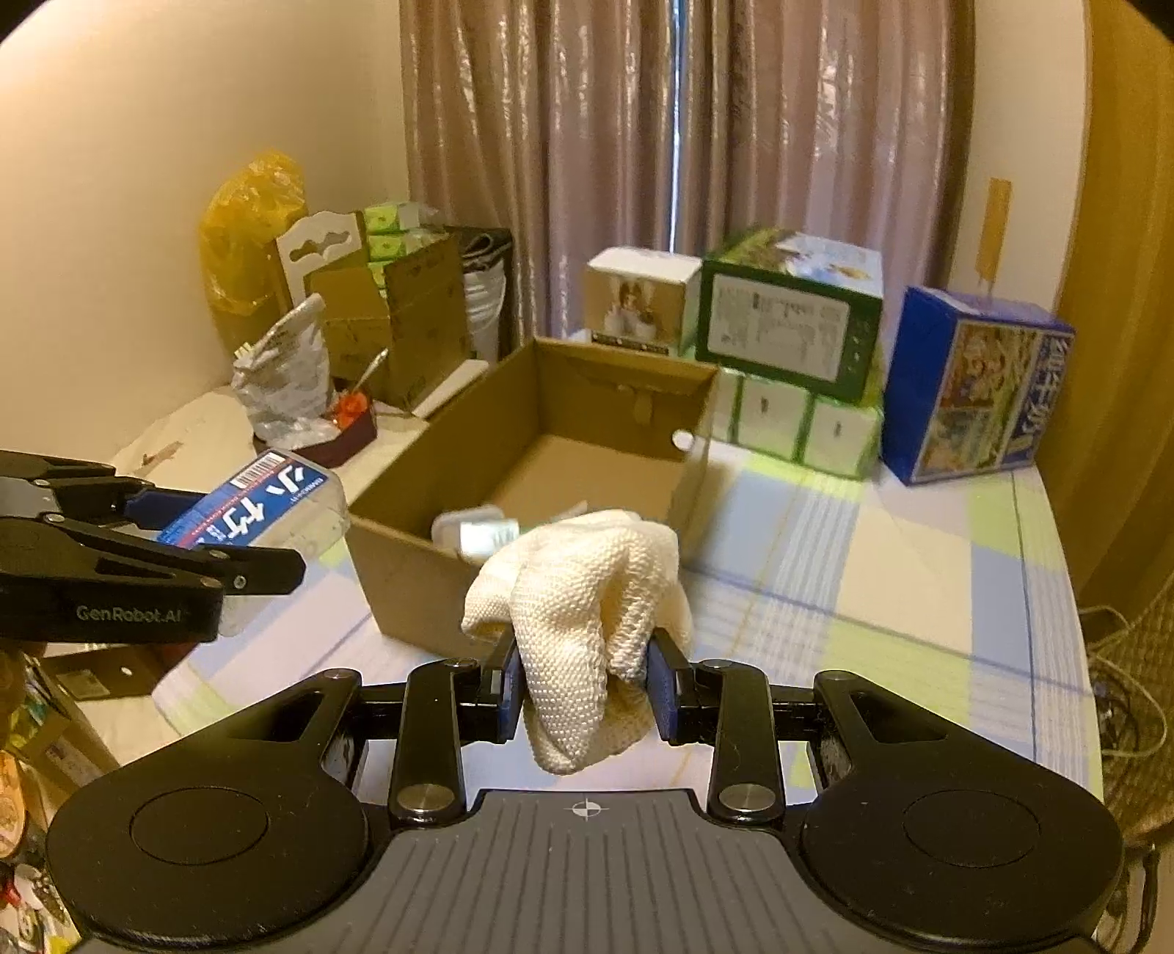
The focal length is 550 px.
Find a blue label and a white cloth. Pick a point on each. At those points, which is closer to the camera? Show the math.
Blue label: at (250, 501), depth ≈ 20.1 cm
White cloth: at (585, 588), depth ≈ 12.0 cm
Comparison: 12.0 < 20.1
Closer: white cloth
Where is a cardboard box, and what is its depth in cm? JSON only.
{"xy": [564, 425], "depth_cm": 65.0}
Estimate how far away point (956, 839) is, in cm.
4.2
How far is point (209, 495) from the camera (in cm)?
20.1
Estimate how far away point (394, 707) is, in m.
0.09
